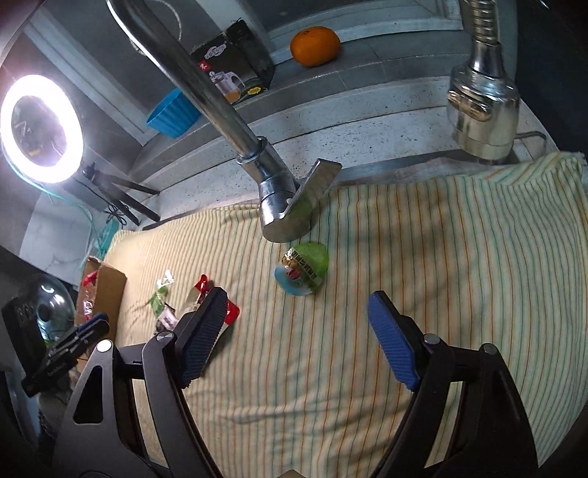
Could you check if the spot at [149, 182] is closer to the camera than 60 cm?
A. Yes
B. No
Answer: A. Yes
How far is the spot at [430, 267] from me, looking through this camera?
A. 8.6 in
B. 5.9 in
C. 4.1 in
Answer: B. 5.9 in
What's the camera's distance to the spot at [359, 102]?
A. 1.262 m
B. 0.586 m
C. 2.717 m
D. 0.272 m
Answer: D. 0.272 m
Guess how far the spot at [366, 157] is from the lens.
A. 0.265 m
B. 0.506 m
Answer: A. 0.265 m
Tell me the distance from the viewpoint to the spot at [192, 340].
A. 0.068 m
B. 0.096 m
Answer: A. 0.068 m
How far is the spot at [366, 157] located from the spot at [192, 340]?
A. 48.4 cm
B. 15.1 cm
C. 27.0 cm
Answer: C. 27.0 cm
